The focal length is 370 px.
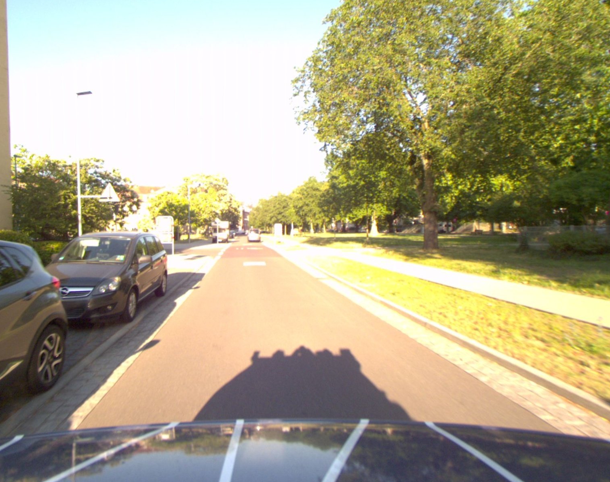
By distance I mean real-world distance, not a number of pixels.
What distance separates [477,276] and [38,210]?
15732mm

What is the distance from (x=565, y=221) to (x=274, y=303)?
88.3 feet

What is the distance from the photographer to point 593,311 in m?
7.51

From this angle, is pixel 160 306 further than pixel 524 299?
No

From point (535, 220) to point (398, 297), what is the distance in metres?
22.6

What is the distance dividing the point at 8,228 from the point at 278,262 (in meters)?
12.2

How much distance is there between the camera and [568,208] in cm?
3103

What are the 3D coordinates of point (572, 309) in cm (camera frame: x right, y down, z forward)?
(468, 124, 768)

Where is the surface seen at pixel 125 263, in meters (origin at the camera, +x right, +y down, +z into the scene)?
(-3.91, 0.48, 7.39)

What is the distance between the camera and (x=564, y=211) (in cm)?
3120

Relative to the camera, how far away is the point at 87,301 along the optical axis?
521 cm

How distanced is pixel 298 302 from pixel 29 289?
6.28 m

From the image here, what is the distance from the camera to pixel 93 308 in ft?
17.3

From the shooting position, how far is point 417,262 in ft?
53.8

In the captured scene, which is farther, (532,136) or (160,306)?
(532,136)

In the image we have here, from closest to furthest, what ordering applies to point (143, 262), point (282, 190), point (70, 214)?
point (143, 262), point (70, 214), point (282, 190)

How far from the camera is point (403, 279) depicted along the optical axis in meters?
11.8

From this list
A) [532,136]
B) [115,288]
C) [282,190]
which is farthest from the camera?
[282,190]

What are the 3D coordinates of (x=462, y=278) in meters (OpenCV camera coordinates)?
(4.42, 1.10, 11.85)

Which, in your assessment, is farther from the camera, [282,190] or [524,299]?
[282,190]

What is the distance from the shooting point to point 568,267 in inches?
490

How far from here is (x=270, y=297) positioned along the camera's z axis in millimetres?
9422

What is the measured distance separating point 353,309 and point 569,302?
13.5ft
